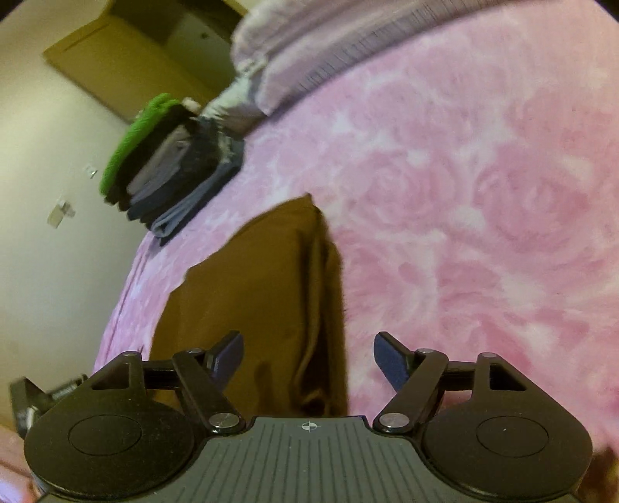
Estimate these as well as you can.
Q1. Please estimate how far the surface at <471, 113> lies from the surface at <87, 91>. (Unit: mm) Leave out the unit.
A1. 2092

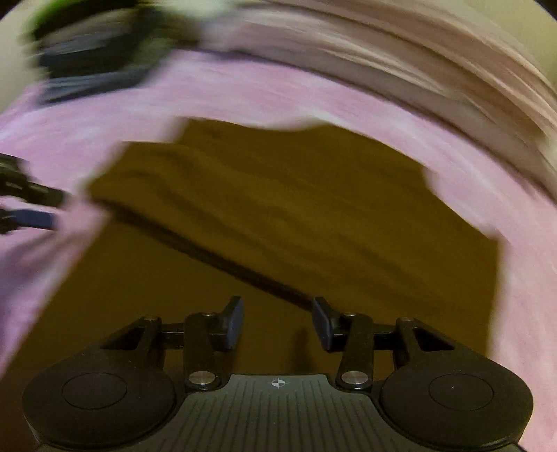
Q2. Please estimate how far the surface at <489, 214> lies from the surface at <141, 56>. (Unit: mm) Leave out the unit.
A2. 677

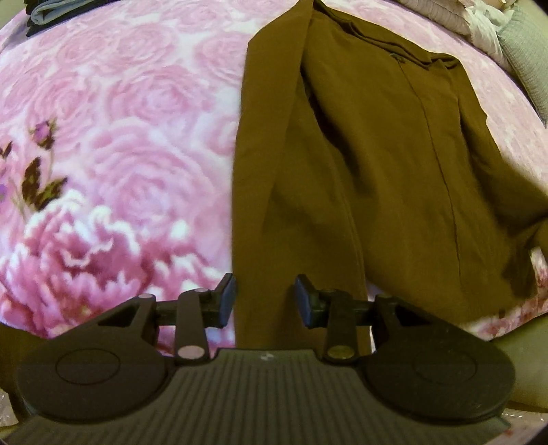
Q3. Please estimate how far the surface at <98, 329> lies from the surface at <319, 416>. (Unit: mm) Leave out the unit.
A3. 67

